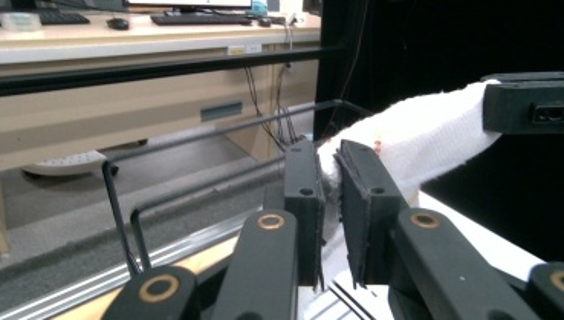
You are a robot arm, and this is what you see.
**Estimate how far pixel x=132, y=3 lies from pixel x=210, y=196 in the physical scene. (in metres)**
approximately 0.91m

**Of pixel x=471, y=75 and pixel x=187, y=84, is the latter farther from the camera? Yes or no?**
yes

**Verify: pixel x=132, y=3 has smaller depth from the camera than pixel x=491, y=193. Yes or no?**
no

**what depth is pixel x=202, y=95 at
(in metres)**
approximately 1.45m

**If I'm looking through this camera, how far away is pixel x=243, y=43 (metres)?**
approximately 1.42m

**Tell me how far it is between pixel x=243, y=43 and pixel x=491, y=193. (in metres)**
approximately 1.15m

